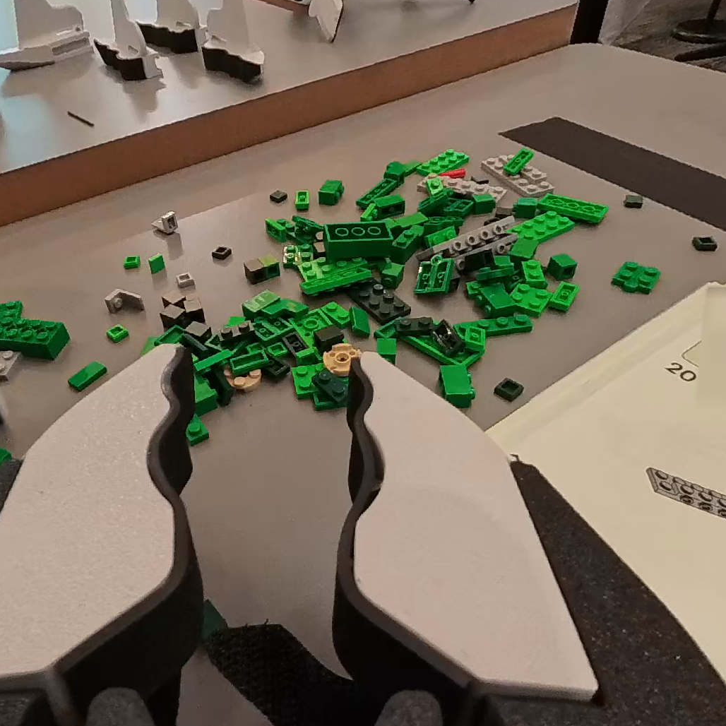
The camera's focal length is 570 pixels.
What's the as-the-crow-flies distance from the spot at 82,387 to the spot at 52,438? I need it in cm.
15.8 centimeters

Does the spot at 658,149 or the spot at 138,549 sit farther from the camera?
The spot at 658,149

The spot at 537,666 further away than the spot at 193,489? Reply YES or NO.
NO

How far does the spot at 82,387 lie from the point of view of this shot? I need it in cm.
22.9 centimeters

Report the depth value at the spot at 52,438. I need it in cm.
8.8 centimeters

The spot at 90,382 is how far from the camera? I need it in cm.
23.3 centimeters

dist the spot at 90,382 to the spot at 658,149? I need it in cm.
35.9 centimeters

